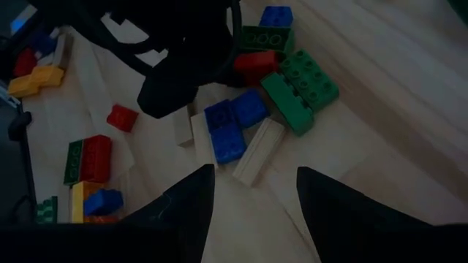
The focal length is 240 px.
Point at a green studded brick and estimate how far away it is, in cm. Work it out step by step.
Pixel: (317, 90)
Endpoints: (289, 57), (329, 103)
Size in the image = √((329 − 289)² + (103 − 57)²) = 61 px
True size ≈ 6.5 cm
Distance from the camera = focal length × true size ÷ size in the image = 240 × 6.5 ÷ 61 = 25.6 cm
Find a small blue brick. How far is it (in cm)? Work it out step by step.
Pixel: (276, 17)
Endpoints: (262, 16), (292, 16)
Size in the image = 292 − 262 = 30 px
True size ≈ 3.6 cm
Distance from the camera = focal length × true size ÷ size in the image = 240 × 3.6 ÷ 30 = 28.8 cm
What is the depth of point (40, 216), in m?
0.339
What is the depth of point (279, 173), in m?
0.248
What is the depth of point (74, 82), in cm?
43.5
